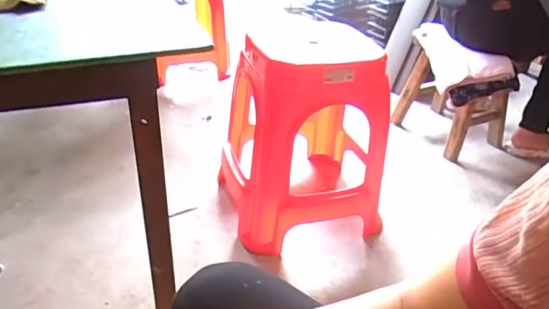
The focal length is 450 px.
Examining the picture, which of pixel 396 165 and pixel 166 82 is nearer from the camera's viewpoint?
pixel 396 165

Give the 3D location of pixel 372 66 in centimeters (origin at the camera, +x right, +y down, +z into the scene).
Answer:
(21.3, -19.3, 98.8)

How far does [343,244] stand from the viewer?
1.175 m

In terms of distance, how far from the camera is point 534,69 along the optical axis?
1665mm

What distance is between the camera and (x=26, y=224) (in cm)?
113.1

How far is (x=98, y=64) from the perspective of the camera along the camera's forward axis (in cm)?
54.2

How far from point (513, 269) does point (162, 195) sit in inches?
21.22

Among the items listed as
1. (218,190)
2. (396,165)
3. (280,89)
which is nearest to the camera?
(280,89)

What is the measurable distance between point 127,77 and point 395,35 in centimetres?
184.6

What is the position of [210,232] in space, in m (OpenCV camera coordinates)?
(-0.168, 0.205, 1.181)

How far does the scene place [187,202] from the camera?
4.199 feet

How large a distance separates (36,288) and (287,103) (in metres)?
0.646

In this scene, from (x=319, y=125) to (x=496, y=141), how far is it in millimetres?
757

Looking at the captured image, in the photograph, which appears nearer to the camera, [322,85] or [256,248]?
[322,85]

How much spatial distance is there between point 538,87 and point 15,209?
1.747 m

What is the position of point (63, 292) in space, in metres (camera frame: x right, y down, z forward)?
(-0.444, 0.290, 0.949)

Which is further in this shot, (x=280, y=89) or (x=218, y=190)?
(x=218, y=190)

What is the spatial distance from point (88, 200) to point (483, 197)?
116.2 cm

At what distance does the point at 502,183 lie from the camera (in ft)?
4.865

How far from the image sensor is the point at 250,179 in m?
1.125

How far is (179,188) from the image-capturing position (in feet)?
4.287

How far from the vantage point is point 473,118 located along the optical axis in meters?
1.566

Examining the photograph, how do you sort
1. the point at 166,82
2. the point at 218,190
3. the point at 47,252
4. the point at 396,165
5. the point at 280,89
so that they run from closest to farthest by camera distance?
the point at 280,89 → the point at 47,252 → the point at 218,190 → the point at 396,165 → the point at 166,82
